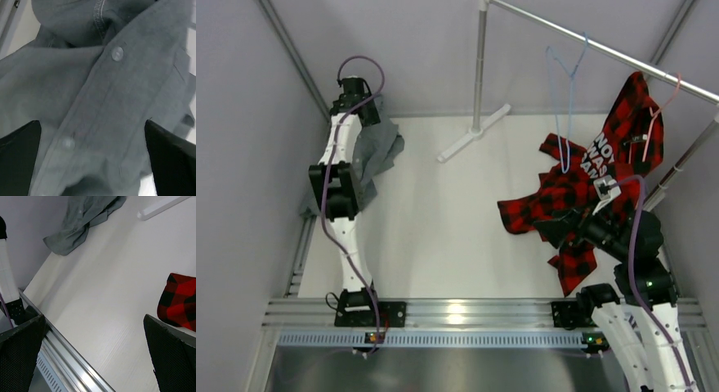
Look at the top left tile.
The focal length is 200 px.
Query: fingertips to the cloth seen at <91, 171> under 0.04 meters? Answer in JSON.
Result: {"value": false}
